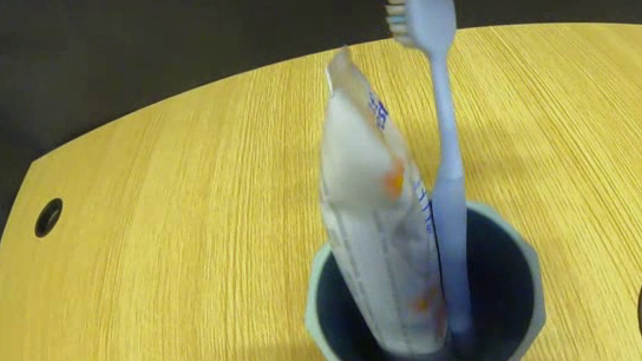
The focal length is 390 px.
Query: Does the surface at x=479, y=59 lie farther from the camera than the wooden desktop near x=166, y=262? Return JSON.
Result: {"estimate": true}
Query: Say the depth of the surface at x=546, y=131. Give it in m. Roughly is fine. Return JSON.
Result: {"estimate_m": 0.25}
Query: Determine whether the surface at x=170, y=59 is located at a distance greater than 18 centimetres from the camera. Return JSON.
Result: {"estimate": true}
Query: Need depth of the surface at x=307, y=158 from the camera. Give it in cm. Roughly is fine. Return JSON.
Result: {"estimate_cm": 31}
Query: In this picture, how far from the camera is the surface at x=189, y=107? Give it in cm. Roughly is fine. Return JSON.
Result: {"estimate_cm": 42}
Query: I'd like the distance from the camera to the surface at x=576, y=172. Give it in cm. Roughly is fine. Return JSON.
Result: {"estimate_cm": 23}
